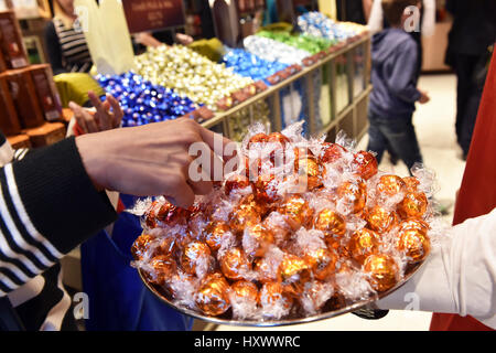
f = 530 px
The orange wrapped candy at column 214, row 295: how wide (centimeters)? Around 3.0 cm
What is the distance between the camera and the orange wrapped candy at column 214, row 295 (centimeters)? Around 50.1 cm
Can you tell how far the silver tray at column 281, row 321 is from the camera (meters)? Around 0.487 m
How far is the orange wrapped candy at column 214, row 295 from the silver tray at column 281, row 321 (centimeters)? Around 6.7 cm
